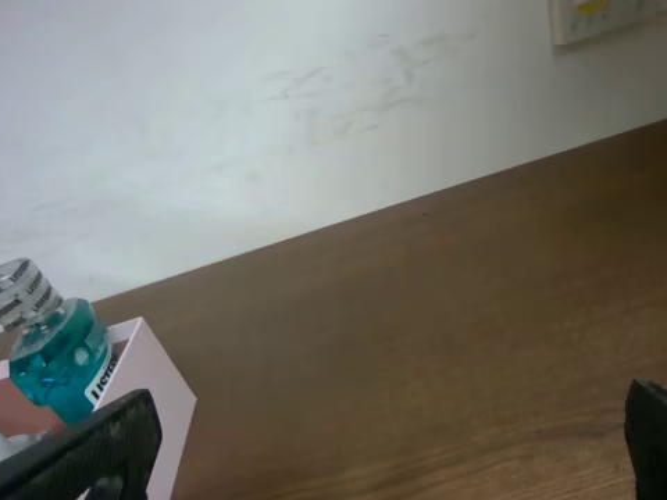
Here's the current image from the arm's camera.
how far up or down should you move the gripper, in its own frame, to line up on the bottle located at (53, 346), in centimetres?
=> 8.9 cm down
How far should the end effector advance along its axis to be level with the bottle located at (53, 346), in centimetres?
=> 14.1 cm
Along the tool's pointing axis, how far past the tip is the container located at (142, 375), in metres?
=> 0.181 m
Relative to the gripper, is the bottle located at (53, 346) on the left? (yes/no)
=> yes
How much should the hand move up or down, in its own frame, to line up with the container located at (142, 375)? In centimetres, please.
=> 14.5 cm down
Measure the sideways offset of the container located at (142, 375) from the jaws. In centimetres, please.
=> 16.7 cm to the left
